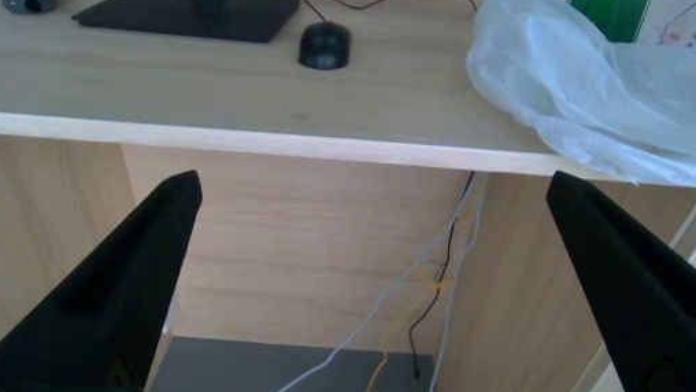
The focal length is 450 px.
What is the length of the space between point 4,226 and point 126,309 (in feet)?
2.22

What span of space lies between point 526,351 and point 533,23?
1.652ft

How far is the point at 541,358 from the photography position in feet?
1.99

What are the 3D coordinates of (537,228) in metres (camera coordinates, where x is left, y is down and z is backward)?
(-0.270, 0.047, -0.637)

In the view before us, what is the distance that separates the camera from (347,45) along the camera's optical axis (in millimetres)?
439

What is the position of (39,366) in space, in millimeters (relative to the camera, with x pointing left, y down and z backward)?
(48, 26, -67)

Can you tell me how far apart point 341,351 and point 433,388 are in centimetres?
25.0

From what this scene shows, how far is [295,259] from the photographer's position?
3.328ft

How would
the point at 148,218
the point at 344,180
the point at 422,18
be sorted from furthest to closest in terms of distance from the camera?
the point at 344,180 → the point at 422,18 → the point at 148,218

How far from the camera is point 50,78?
1.258 ft

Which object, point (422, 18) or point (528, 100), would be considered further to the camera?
point (422, 18)

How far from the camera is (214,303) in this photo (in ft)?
3.69

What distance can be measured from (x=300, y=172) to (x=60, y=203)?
0.41 meters

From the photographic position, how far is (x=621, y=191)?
45.5 cm

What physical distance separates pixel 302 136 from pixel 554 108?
17.8 centimetres

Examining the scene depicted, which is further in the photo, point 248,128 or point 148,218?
point 248,128

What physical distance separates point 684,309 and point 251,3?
0.57 m

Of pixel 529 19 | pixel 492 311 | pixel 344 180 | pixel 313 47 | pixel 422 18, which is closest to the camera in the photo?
pixel 529 19

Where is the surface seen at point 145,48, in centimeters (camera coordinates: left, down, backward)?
(20.3, -14.8, -44.4)

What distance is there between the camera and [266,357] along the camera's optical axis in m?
1.16

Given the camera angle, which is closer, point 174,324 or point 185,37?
point 185,37

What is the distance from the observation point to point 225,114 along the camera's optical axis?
348 millimetres

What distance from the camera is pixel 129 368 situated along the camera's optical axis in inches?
3.35
